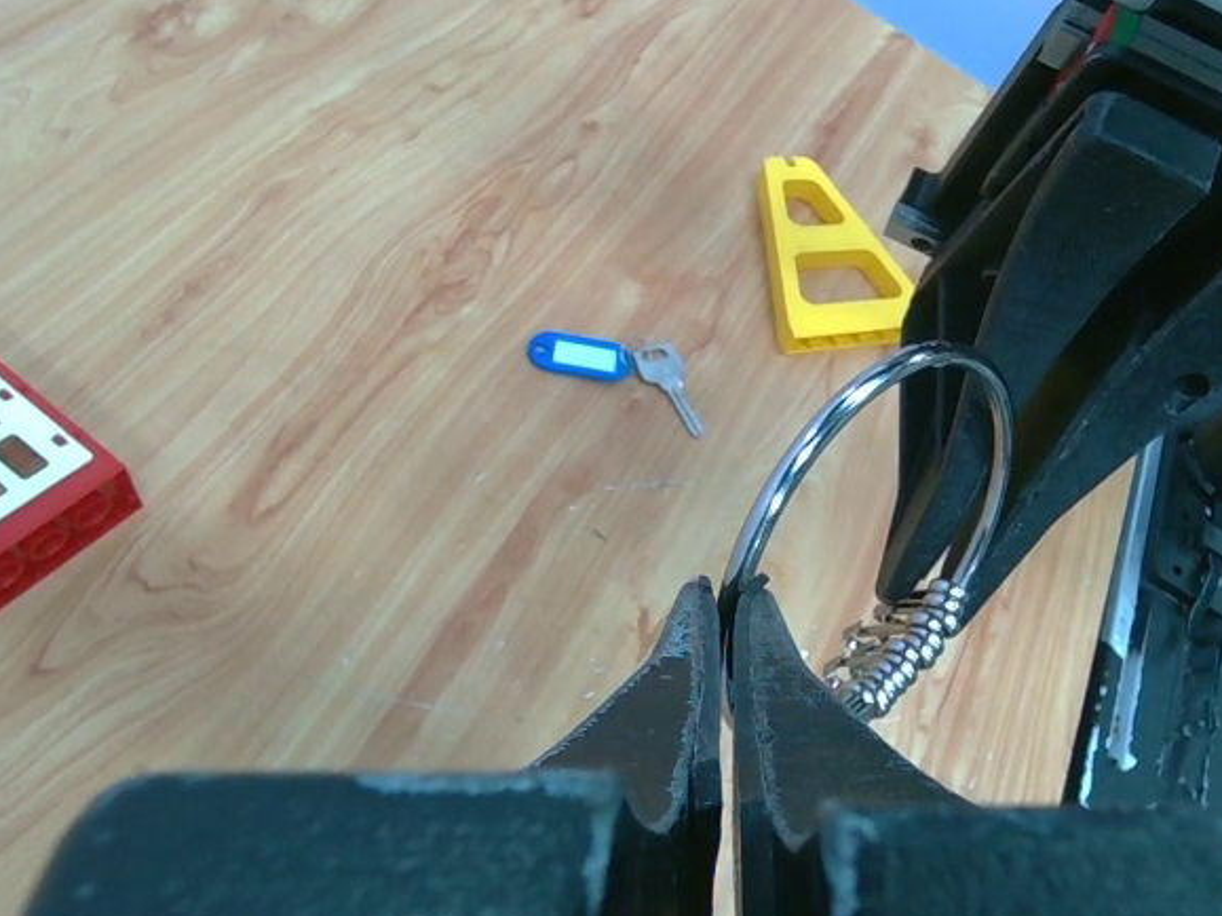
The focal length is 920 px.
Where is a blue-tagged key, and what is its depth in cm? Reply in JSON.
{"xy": [568, 353], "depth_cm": 42.5}
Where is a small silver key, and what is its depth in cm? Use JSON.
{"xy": [657, 357], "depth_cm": 44.6}
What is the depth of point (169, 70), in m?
0.429
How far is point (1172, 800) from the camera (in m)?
0.434
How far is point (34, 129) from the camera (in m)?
0.391
